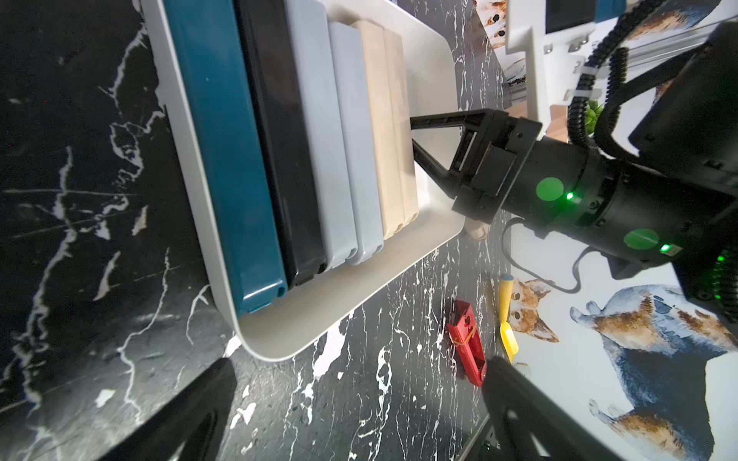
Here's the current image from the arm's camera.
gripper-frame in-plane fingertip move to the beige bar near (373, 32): 0.8 centimetres right, 11.7 centimetres up.
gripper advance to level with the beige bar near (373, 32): 14.1 centimetres.
